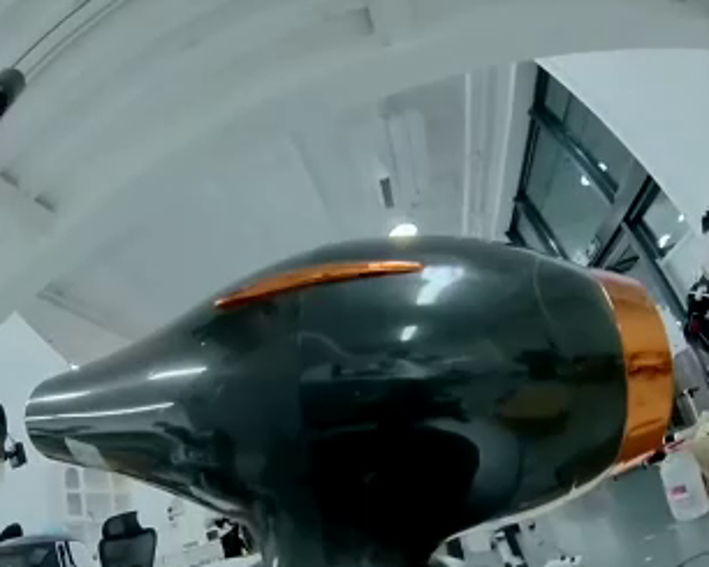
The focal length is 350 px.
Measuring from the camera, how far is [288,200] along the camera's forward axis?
237.39 inches

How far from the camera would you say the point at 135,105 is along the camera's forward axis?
1374 mm

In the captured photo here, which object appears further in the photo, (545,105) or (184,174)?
(545,105)

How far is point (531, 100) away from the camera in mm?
4268

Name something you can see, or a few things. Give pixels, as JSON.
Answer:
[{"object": "hair dryer", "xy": [374, 373]}]

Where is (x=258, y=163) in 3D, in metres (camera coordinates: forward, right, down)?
(5.317, -1.435, -1.875)

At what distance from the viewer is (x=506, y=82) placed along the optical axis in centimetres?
406.9

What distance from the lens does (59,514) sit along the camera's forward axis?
7.214 ft

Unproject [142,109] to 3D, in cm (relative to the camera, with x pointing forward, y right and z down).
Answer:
(139.7, -90.7, -81.4)

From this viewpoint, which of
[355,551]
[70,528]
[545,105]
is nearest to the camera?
[355,551]

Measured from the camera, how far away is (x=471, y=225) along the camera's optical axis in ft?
21.16

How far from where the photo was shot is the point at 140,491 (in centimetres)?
349.1

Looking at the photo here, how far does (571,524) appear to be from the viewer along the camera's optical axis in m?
2.33

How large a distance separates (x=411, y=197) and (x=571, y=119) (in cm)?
293.9

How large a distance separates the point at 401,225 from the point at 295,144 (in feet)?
7.93

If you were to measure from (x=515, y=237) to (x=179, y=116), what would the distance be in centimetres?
616.6

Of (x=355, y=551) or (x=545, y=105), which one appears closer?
(x=355, y=551)

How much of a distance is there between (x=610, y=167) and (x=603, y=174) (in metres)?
0.15
